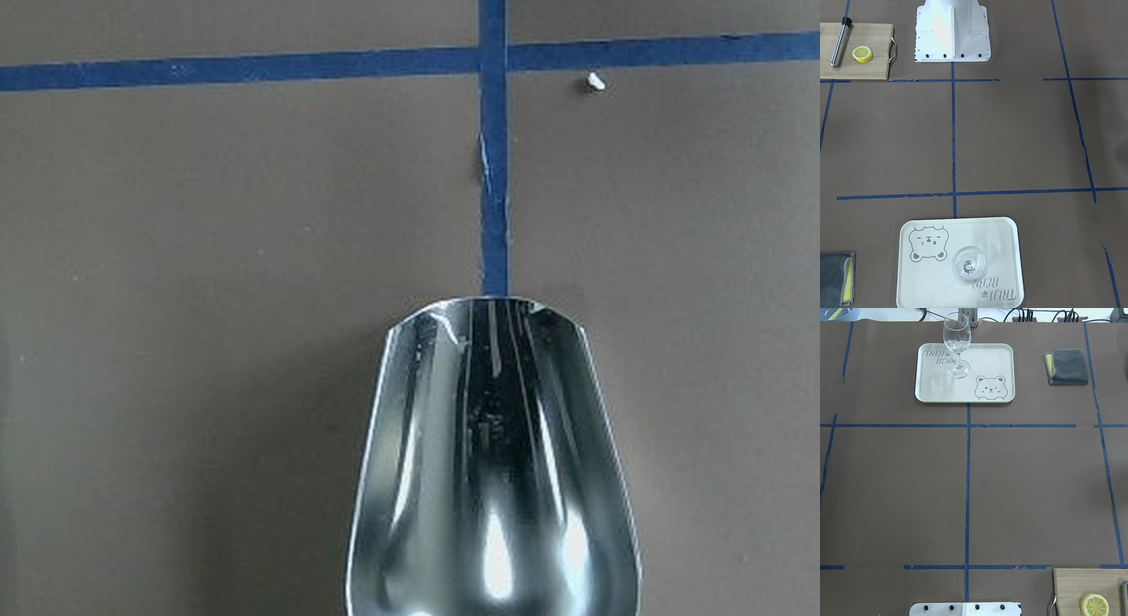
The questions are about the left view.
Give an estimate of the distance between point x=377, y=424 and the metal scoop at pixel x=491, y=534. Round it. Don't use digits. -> six centimetres
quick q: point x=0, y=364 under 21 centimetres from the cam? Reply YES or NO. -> NO
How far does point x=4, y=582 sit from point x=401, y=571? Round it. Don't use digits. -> sixteen centimetres
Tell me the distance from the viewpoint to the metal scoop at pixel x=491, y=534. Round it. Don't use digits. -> thirty-three centimetres
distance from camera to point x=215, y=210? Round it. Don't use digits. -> thirty-seven centimetres
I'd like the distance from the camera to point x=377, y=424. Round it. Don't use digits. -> thirty-four centimetres
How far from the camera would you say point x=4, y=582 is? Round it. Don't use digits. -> thirty-eight centimetres
